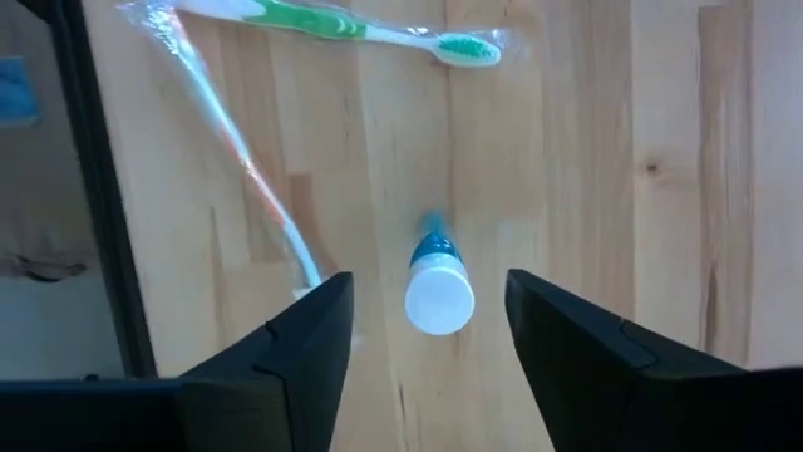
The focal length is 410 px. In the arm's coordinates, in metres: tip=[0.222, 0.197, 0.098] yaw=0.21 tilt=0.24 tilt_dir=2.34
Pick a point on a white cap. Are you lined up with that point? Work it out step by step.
White cap: at (439, 296)
Where the gripper would land: (441, 268)
Offset right in the picture ≈ 0.000 m
Offset up in the picture ≈ -0.010 m
Picture right, in the arm's axes = (cos(yaw), sin(yaw)) = (cos(0.21), sin(0.21)) = (0.978, 0.208)
Picture up, in the arm's axes = (-sin(yaw), cos(yaw)) = (-0.208, 0.978)
Move = offset right × picture right + offset up × picture up = 0.000 × (0.978, 0.208) + (-0.010) × (-0.208, 0.978) = (0.002, -0.010) m
Target = tip + move = (0.222, 0.197) + (0.002, -0.010) = (0.224, 0.187) m
Length of the move = √(0.002² + (-0.010)²) = 0.010 m
Lined up (within 0.02 m)? 0.010 < 0.02, so yes
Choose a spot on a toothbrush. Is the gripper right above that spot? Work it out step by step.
Toothbrush: at (464, 50)
Where the gripper would land: (441, 268)
Offset right in the picture ≈ 0.007 m
Offset up in the picture ≈ 0.087 m
Picture right, in the arm's axes = (cos(yaw), sin(yaw)) = (cos(0.21), sin(0.21)) = (0.978, 0.208)
Picture up, in the arm's axes = (-sin(yaw), cos(yaw)) = (-0.208, 0.978)
Move = offset right × picture right + offset up × picture up = 0.007 × (0.978, 0.208) + 0.087 × (-0.208, 0.978) = (-0.011, 0.087) m
Target = tip + move = (0.222, 0.197) + (-0.011, 0.087) = (0.211, 0.284) m
Length of the move = √((-0.011)² + 0.087²) = 0.088 m
Lined up (within 0.02 m)? 0.088 ≥ 0.02, so no
